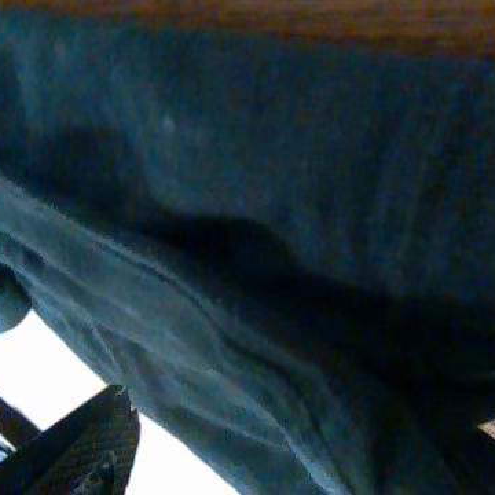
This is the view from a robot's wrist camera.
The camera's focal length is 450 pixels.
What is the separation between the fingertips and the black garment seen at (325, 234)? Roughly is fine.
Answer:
roughly 5cm
